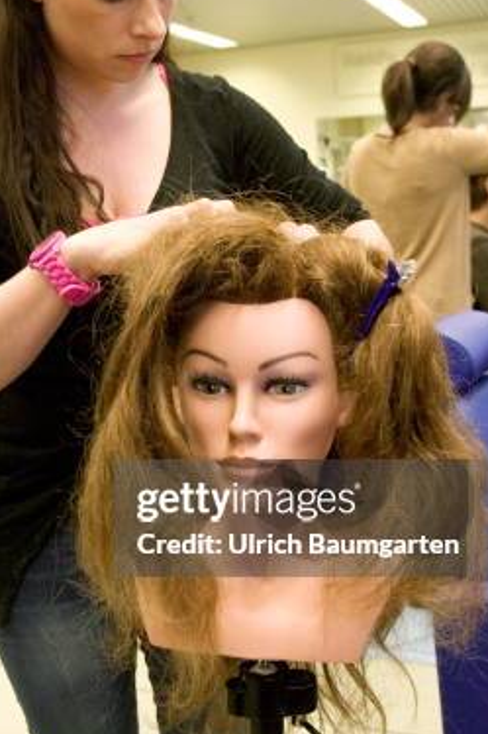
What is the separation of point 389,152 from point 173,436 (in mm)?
1882

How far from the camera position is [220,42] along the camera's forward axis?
429 inches

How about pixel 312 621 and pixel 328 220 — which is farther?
pixel 328 220

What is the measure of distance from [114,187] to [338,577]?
420 millimetres

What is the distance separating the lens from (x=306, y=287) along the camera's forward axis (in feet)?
2.29

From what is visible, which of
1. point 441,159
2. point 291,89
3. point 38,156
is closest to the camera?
point 38,156

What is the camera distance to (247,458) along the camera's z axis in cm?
66

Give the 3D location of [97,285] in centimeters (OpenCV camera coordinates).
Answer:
(-11, -6, 65)

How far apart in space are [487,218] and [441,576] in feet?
7.88

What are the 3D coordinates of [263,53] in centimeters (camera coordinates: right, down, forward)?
(26, -410, 1140)

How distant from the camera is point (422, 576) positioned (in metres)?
0.66

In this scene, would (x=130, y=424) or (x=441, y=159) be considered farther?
(x=441, y=159)

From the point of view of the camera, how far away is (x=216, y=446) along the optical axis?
26.7 inches

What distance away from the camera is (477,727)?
136 cm

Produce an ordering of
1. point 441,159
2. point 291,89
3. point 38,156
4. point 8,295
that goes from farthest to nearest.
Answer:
point 291,89 > point 441,159 > point 38,156 > point 8,295

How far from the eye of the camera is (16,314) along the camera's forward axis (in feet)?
2.11

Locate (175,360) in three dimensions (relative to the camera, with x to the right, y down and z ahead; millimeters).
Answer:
(-54, -6, 696)

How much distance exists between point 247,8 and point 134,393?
8971 mm

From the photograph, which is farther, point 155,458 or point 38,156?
point 38,156

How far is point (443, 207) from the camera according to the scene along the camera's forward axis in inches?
91.9

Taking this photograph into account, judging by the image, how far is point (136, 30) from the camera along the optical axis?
0.77 metres

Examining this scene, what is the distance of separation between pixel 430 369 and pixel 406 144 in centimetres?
177

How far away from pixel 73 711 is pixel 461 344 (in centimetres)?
85
